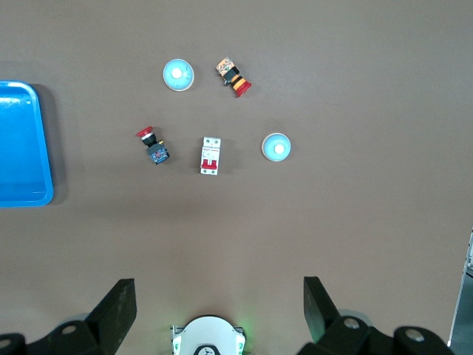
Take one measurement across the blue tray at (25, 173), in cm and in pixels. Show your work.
True size ~ 25.7 cm
Edges: (26, 84), (26, 206)
Size in the image = 206 - 84 = 122 px
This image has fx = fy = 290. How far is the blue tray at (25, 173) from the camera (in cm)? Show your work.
Depth = focal length * true size / size in the image = 290 * 25.7 / 122 = 61.1 cm
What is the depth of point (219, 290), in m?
0.72
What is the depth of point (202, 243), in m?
0.69
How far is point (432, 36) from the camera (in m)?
0.61
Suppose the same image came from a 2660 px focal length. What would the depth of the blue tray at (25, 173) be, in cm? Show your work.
Depth = focal length * true size / size in the image = 2660 * 25.7 / 122 = 560.3 cm
